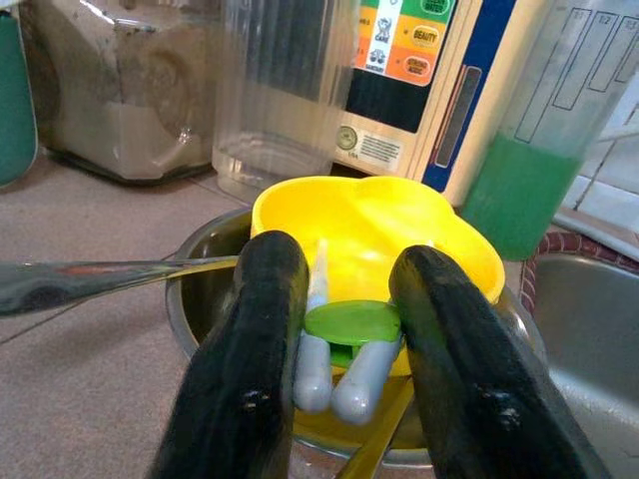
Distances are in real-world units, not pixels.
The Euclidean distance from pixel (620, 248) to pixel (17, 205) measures 45 cm.
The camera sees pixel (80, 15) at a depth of 22 cm.
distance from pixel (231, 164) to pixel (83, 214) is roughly 10 cm
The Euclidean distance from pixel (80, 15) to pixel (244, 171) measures 13 cm.
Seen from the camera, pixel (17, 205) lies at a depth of 23 cm.
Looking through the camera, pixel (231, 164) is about 28 cm away.
